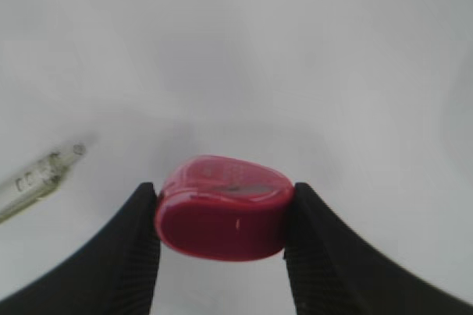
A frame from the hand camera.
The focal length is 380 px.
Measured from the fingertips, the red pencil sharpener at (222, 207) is 0.8 in away.
